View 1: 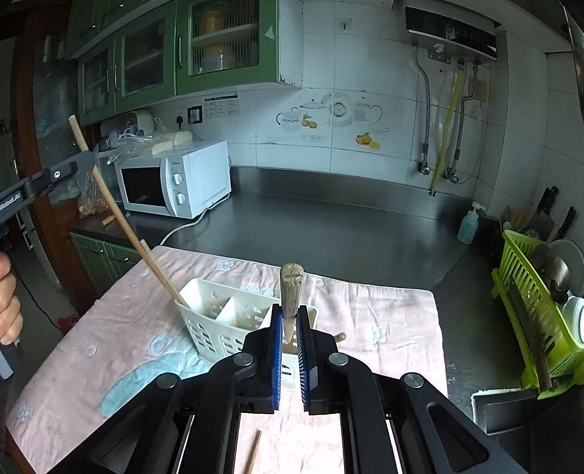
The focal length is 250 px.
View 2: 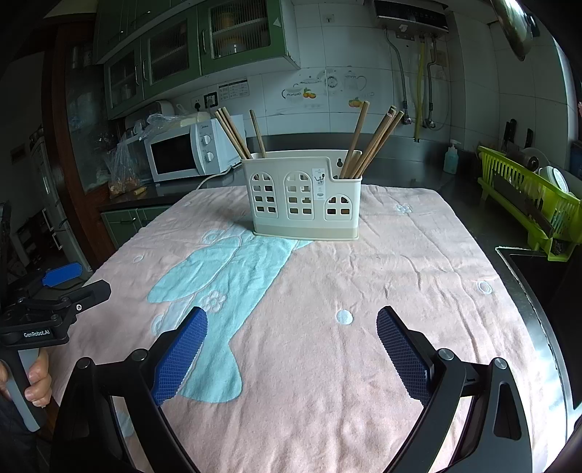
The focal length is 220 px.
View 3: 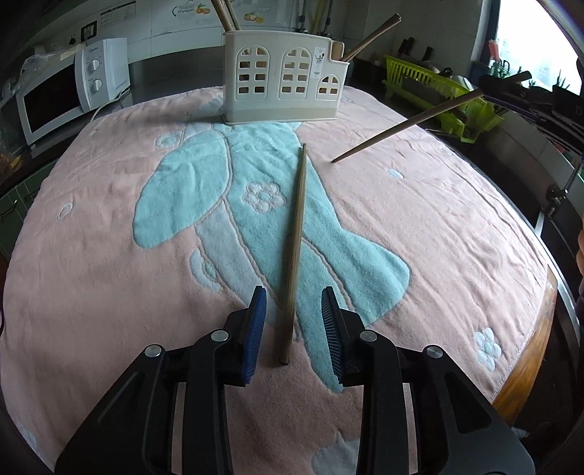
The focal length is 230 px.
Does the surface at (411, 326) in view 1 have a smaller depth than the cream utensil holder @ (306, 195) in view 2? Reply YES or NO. NO.
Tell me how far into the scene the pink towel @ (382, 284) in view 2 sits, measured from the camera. 28 cm.
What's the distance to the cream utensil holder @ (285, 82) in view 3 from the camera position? 27 cm.
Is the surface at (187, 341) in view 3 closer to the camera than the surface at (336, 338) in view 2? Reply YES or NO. YES.
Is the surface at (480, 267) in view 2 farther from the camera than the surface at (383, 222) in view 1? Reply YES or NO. NO.
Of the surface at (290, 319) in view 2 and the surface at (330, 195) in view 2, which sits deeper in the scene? The surface at (330, 195) in view 2.
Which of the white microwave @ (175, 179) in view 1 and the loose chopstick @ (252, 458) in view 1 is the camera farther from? The white microwave.
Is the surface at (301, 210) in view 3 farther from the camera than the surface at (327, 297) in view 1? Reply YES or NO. NO.
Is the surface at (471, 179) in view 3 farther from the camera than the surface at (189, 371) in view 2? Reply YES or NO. YES.
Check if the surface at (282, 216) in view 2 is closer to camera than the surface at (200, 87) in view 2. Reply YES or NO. YES.
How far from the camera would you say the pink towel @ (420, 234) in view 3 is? 19 cm.
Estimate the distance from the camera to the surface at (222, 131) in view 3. 27 cm.
